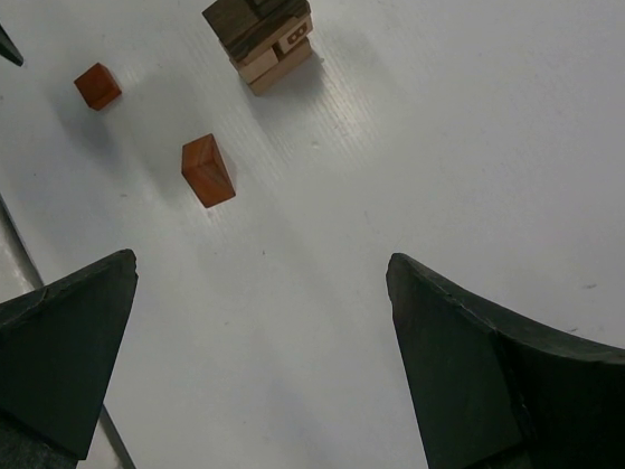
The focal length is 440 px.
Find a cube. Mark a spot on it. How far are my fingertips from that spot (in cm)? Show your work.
Where the fingertips would meet: at (260, 261), depth ≈ 14.9 cm
Cube: at (97, 86), depth ≈ 38.8 cm
Ahead = object depth - fingertip depth = 38.8 - 14.9 = 23.9 cm
Right of the fingertips ≈ -15.3 cm
Down from the fingertips ≈ -12.5 cm
Distance = √(ahead² + right² + down²) = √(23.9² + (-15.3)² + (-12.5)²) = 31.0 cm
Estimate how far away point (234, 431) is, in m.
0.37
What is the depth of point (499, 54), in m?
0.34
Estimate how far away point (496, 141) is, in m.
0.34
